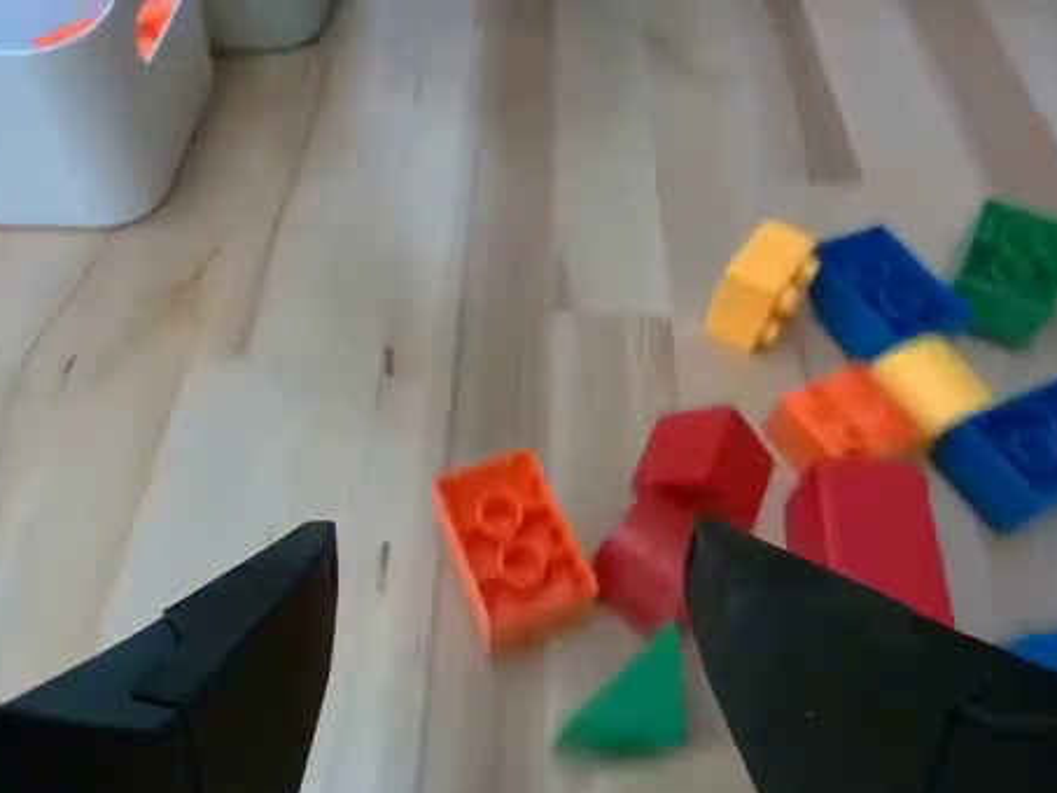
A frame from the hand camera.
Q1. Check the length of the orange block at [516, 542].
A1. Around 5.1 centimetres.

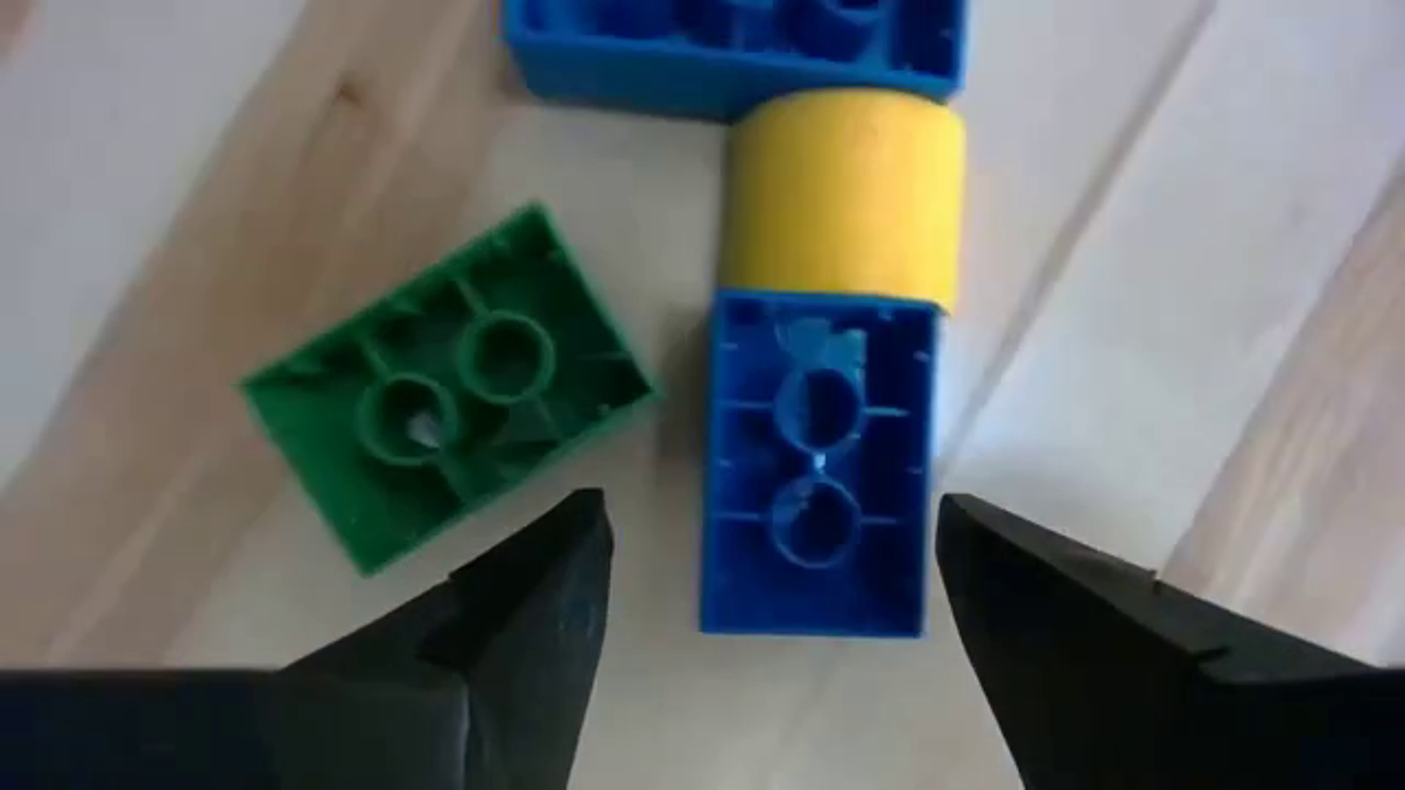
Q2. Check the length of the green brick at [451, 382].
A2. Around 4.6 centimetres.

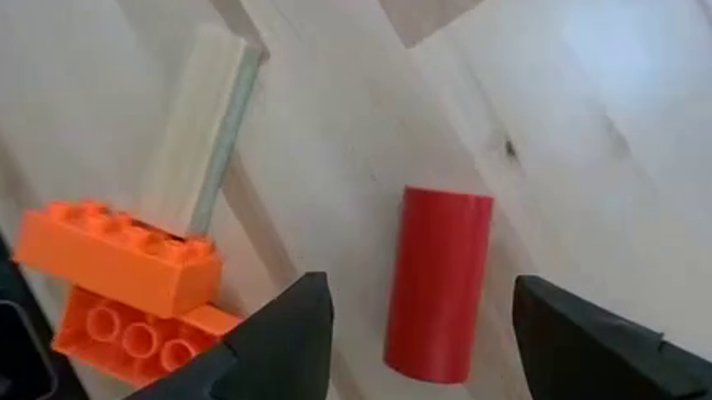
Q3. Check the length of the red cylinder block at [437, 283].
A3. Around 5.9 centimetres.

